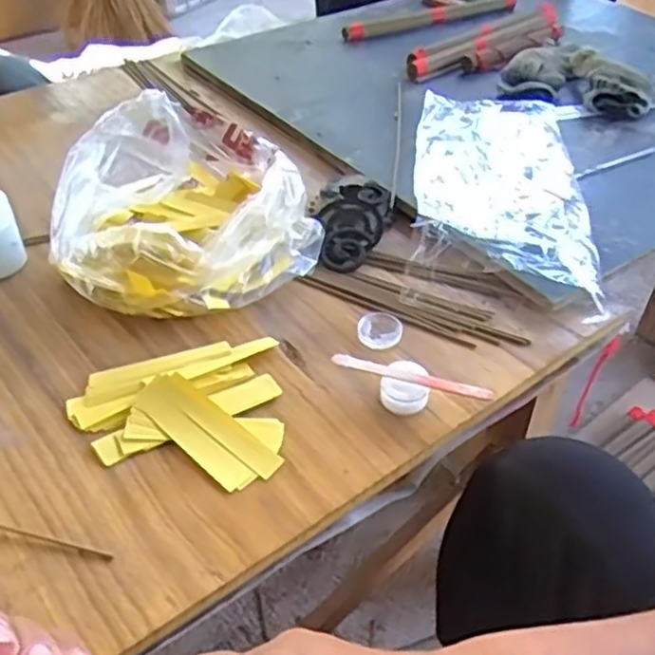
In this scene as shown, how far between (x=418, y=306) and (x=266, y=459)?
0.21 m

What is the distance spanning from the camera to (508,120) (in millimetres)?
796

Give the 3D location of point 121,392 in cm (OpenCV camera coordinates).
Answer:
(-15.8, 5.0, 53.0)

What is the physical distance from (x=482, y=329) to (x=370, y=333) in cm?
9.6

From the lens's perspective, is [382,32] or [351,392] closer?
[351,392]

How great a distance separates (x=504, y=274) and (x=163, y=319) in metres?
0.30

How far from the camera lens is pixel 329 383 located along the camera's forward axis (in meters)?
0.55

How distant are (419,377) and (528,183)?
0.28 meters

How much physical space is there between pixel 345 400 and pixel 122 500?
0.18 m

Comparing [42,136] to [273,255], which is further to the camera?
[42,136]

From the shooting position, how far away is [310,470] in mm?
490

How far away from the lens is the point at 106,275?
1.873 ft

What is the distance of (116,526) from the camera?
452 millimetres

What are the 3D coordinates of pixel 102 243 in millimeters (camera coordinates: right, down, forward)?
(-186, -69, 571)

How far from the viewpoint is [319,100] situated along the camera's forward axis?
0.88 metres

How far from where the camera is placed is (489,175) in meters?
0.70

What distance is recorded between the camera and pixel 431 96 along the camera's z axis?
838 mm

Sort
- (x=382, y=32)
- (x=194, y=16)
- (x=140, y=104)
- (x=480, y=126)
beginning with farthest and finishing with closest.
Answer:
(x=194, y=16) → (x=382, y=32) → (x=480, y=126) → (x=140, y=104)

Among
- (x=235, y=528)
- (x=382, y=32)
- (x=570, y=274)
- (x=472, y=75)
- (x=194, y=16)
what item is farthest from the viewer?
(x=194, y=16)

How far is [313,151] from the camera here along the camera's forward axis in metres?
0.81

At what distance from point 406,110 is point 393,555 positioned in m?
0.52

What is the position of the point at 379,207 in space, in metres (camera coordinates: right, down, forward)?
(0.051, -0.118, 0.678)
